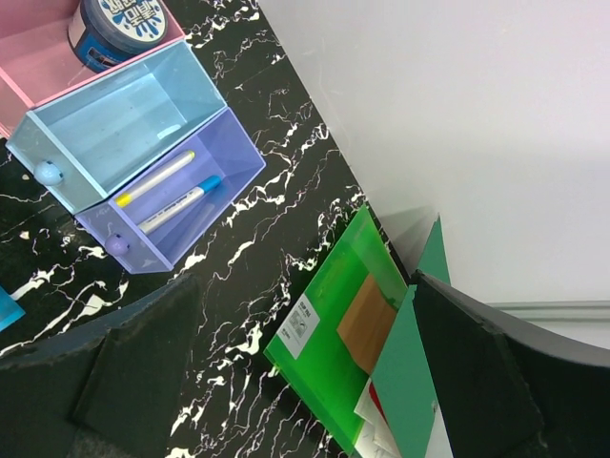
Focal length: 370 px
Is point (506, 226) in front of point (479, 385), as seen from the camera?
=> No.
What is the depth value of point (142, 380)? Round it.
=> Estimated at 0.10 metres.
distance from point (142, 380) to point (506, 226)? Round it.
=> Looks like 0.62 metres.
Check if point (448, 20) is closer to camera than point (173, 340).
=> No.
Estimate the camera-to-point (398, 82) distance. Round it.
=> It's roughly 0.53 metres from the lens.
